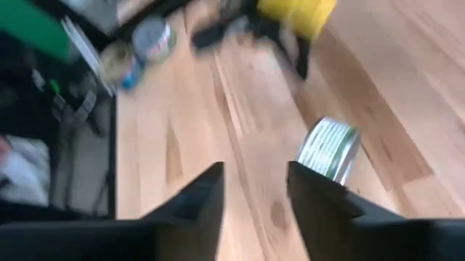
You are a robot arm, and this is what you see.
[request] Is the green-labelled tin at [327, 154] rightward of where the gripper currently is?
[reply] yes
[request] Quick one: depth of the green-labelled tin at [327, 154]?
[reply] approximately 0.181 m
